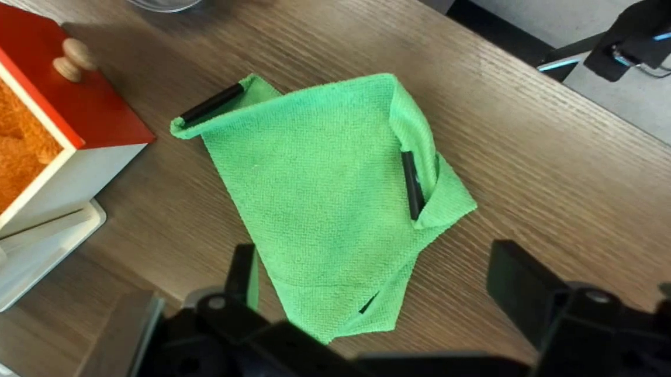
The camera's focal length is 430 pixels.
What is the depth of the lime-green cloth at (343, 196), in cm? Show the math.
Real size ≈ 17.3 cm
Edges: (279, 94), (404, 294)
Size in the image = sqrt((404 - 279)^2 + (294 - 94)^2) = 236 px
Depth = focal length * real size / size in the image = 430 * 17.3 / 236 = 31.5 cm
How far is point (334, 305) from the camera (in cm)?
33.4
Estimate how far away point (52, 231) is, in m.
0.31
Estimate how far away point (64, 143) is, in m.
0.25
